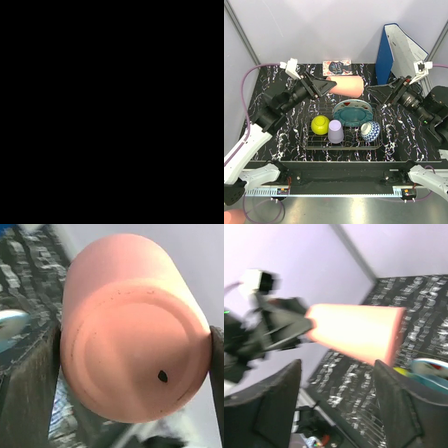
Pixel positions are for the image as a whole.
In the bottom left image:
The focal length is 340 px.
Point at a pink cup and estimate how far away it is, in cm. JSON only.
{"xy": [131, 327], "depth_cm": 12.7}
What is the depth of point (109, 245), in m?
0.17
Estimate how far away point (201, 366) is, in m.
0.13
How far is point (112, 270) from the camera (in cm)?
13.5
